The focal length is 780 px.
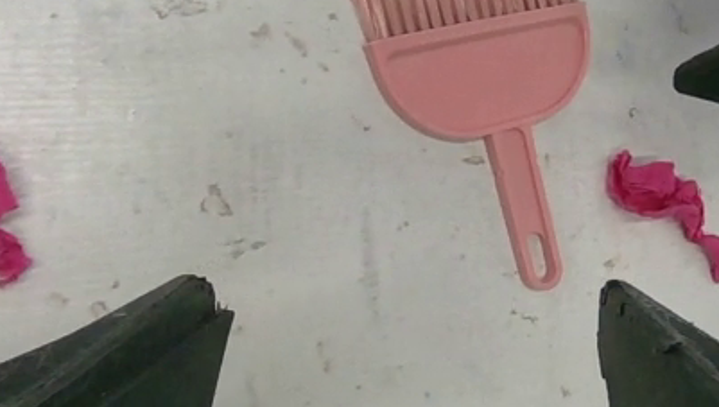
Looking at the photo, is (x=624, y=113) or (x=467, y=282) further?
(x=624, y=113)

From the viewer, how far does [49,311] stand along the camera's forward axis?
29.4 cm

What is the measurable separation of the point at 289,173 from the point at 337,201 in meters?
0.03

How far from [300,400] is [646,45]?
25.9 cm

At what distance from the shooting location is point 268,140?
327 millimetres

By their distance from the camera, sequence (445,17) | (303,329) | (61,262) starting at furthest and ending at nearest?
(445,17), (303,329), (61,262)

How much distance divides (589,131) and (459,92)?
7.9 cm

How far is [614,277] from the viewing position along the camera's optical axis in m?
0.40

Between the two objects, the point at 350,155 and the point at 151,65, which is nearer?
the point at 151,65

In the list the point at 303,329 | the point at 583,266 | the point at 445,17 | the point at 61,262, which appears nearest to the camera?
the point at 61,262

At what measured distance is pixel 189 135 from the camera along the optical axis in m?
0.32

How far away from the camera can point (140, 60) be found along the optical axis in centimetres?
30.9

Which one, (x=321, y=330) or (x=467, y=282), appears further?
(x=467, y=282)

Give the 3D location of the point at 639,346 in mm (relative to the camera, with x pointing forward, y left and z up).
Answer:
(114, -42, -22)

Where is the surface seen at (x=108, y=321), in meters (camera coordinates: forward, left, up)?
(0.118, 0.037, -0.017)

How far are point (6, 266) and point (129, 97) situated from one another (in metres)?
0.08

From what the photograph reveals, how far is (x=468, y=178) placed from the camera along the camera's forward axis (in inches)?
14.29

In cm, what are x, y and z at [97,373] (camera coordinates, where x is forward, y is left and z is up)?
(9.9, 3.2, -2.1)

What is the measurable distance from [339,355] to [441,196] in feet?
0.28

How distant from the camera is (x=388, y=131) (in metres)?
0.35

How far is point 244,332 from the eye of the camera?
32.1 centimetres

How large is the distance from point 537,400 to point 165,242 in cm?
19.2

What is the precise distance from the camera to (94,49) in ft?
0.99
